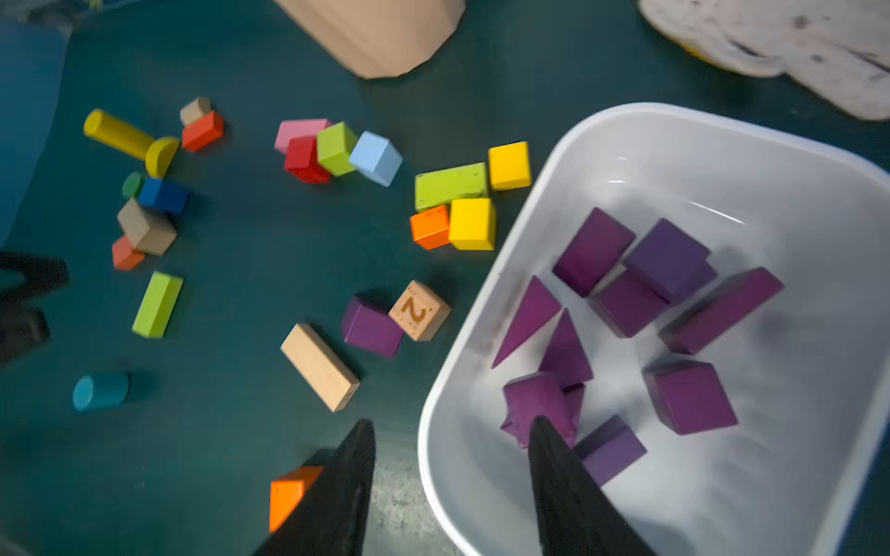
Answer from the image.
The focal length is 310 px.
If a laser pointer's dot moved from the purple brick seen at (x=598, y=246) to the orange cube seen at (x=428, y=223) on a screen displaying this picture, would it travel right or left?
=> left
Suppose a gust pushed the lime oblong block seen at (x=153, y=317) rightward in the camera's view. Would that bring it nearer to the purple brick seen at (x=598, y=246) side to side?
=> yes
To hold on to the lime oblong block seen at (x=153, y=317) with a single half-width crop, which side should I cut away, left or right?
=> right
